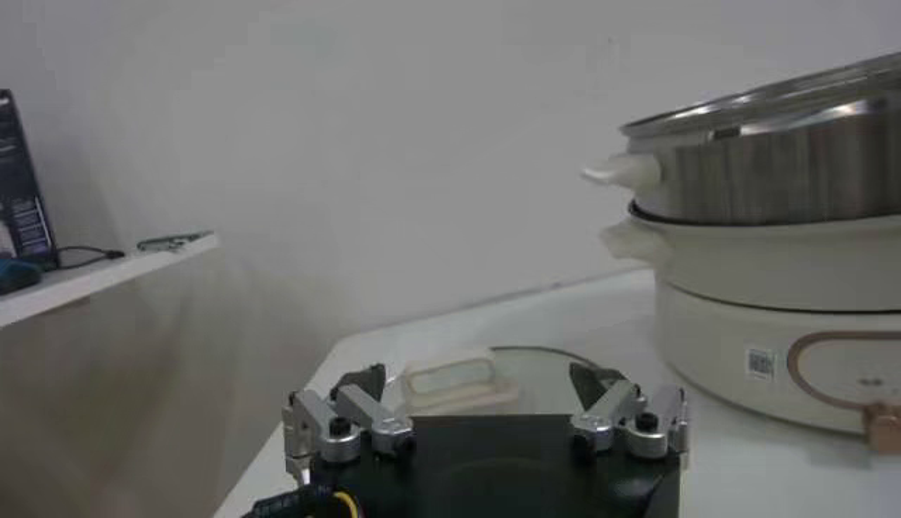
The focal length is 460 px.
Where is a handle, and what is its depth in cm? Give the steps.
Location: (629, 172)
Endpoints: (583, 173), (660, 173)
Apparent size = 660 - 583 = 77 px
Real size ~ 5.8 cm
Distance = focal length * real size / apparent size = 460 * 5.8 / 77 = 34.6 cm
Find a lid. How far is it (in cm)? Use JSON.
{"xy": [849, 83], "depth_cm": 23.1}
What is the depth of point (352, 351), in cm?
67.5
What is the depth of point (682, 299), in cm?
35.2
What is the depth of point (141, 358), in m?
0.798
